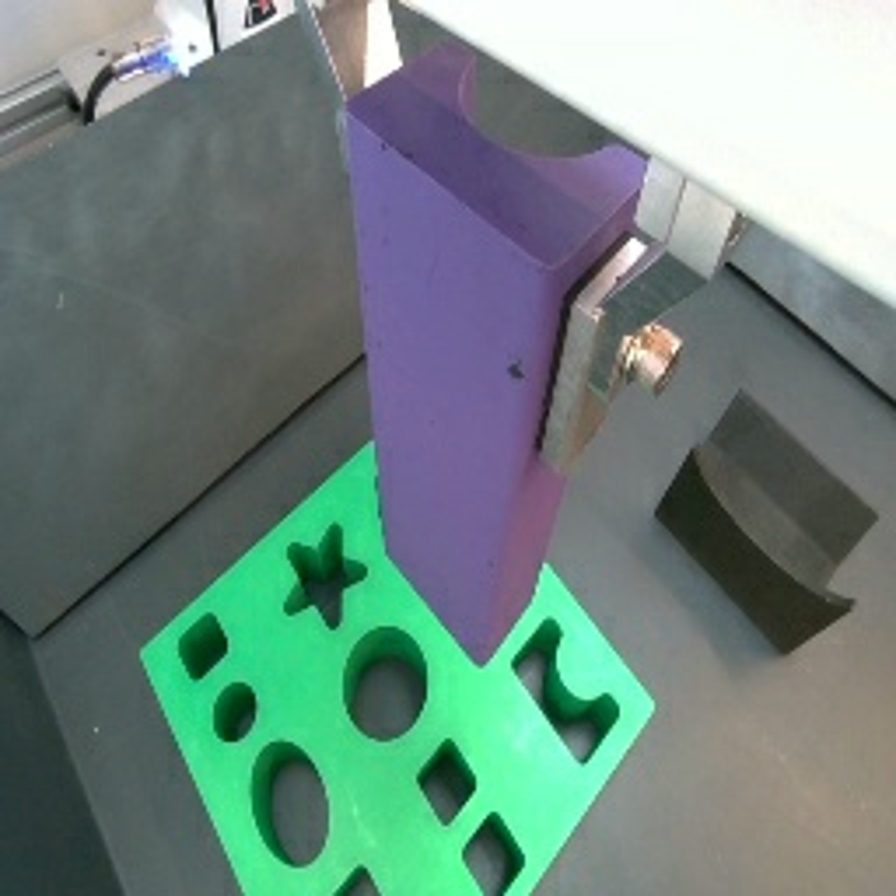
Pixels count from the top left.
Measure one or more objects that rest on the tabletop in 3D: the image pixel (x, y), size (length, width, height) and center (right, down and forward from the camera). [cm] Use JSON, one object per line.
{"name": "black curved block", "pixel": [757, 509], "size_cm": [11.8, 11.2, 6.2], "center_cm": [24.1, 3.3, 41.0]}

